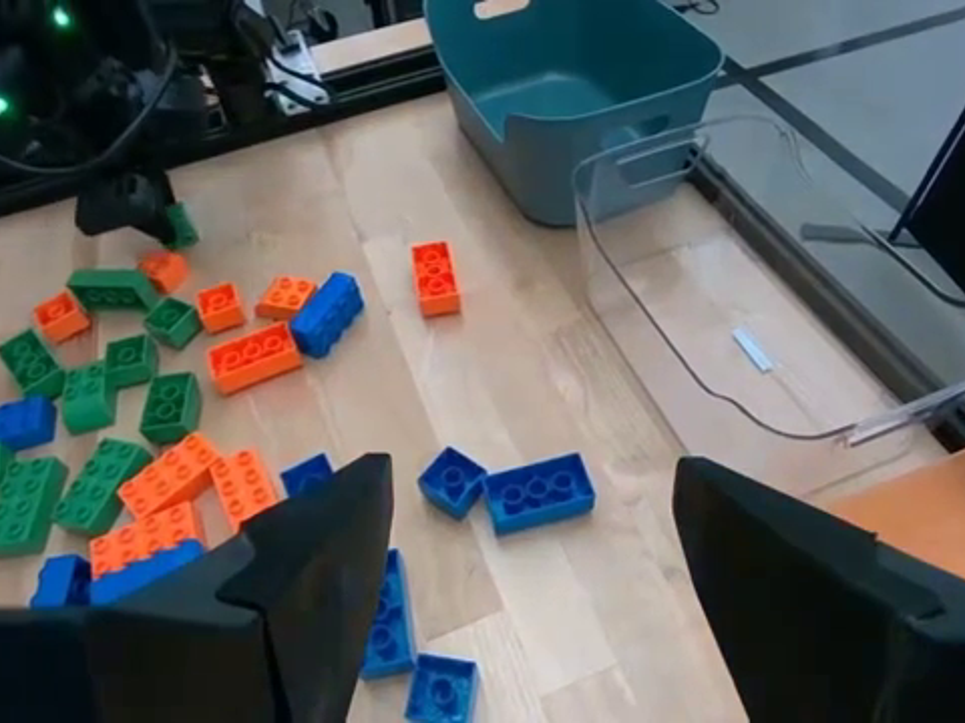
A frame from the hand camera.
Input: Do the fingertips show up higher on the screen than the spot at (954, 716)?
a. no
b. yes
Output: b. yes
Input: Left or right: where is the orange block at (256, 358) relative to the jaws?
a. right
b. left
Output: b. left
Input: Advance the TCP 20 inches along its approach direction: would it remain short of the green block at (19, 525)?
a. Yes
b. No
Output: b. No
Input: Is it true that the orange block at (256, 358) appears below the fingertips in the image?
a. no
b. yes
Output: a. no
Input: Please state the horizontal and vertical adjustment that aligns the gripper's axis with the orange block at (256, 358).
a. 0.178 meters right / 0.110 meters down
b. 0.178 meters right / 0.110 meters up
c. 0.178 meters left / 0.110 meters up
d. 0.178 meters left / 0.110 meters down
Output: d. 0.178 meters left / 0.110 meters down
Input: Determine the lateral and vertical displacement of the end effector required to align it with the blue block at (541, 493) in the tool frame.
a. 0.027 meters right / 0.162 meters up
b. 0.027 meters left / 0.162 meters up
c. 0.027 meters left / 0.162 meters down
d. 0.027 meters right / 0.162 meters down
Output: d. 0.027 meters right / 0.162 meters down
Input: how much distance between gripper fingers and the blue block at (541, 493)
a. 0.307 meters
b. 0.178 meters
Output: a. 0.307 meters
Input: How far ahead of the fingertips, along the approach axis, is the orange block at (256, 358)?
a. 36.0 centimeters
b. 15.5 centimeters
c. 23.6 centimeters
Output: a. 36.0 centimeters
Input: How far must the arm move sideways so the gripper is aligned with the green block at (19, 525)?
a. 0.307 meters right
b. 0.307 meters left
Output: b. 0.307 meters left
